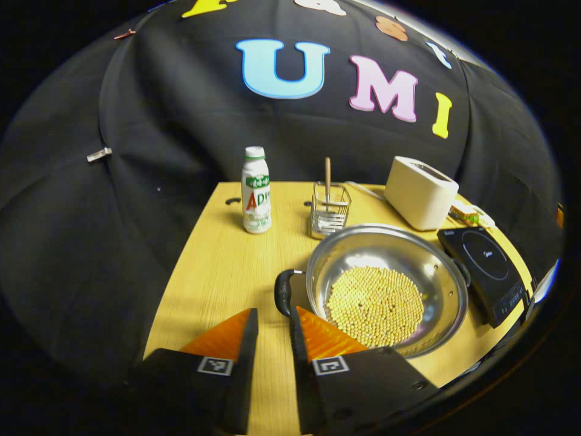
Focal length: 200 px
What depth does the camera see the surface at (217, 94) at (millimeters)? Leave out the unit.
477
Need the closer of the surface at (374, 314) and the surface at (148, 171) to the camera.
surface at (374, 314)
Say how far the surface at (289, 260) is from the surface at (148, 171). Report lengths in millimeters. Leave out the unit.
583
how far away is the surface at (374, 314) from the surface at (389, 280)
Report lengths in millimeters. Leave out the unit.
82
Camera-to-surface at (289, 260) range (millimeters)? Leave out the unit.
346
